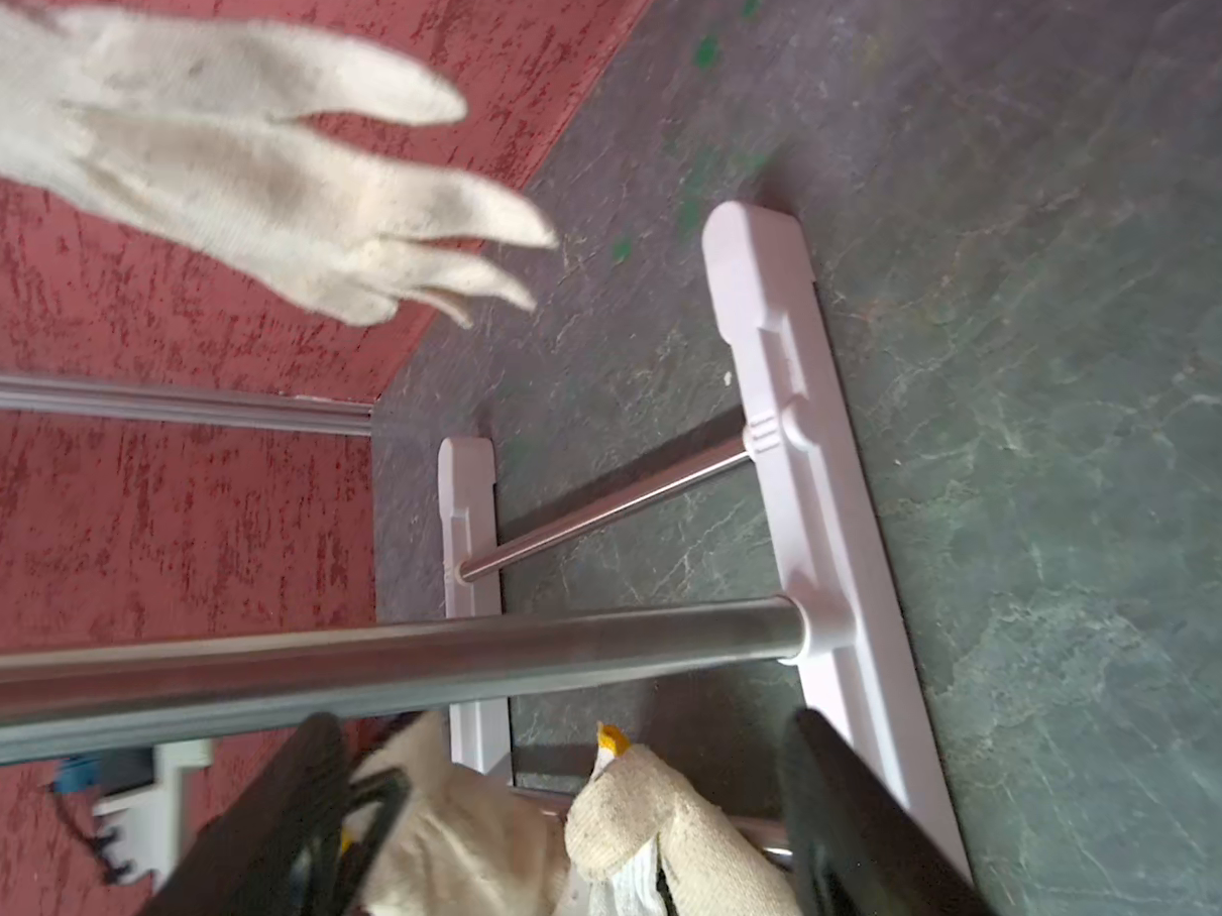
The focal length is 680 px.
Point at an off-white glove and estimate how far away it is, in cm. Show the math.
Position in the image: (142, 113)
Opposite edges: (157, 234), (226, 21)
Apparent span = sqrt((226 - 157)**2 + (234 - 21)**2) = 224 px
Actual span ~ 7.3 cm
Distance = focal length * actual span / apparent span = 680 * 7.3 / 224 = 22.2 cm
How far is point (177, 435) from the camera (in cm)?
91.9
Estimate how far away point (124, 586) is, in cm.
81.6
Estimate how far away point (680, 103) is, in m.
0.46
